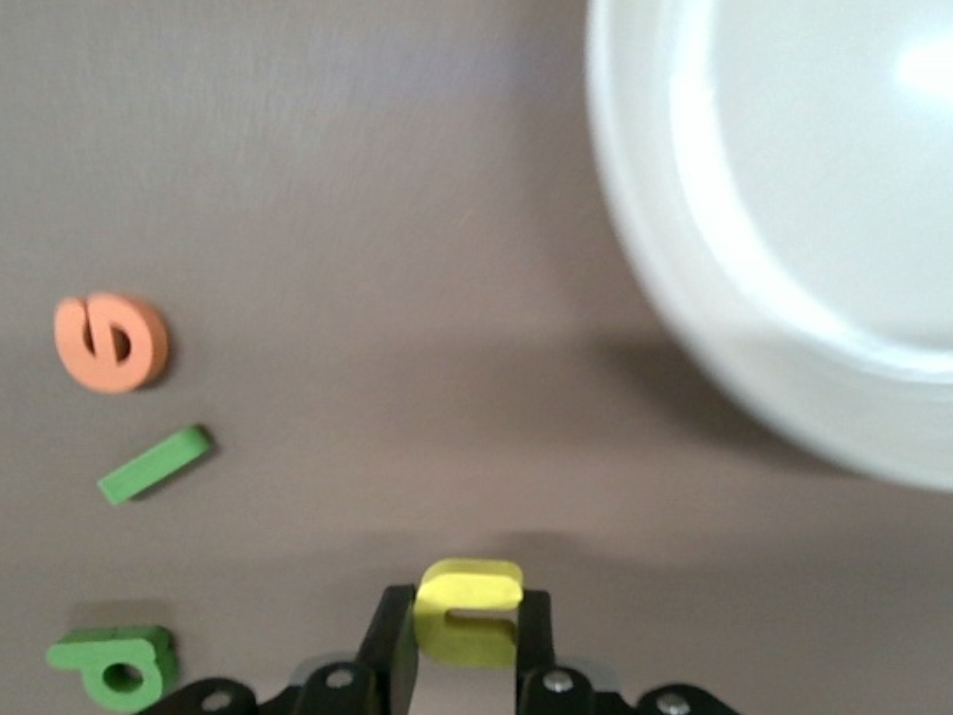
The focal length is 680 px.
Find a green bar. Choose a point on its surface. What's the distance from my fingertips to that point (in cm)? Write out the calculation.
Where the fingertips would meet: pixel (469, 631), depth ≈ 16.4 cm
Green bar: pixel (188, 444), depth ≈ 18.1 cm
Ahead = object depth − fingertip depth = 18.1 − 16.4 = 1.7 cm
Right of the fingertips ≈ -7.7 cm
Down from the fingertips ≈ -4.4 cm
Total distance = √(ahead² + right² + down²) = √(1.7² + (-7.7)² + (-4.4)²) = 9.0 cm
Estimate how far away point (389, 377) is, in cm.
18.2
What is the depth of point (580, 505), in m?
0.188
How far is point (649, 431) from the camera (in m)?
0.183
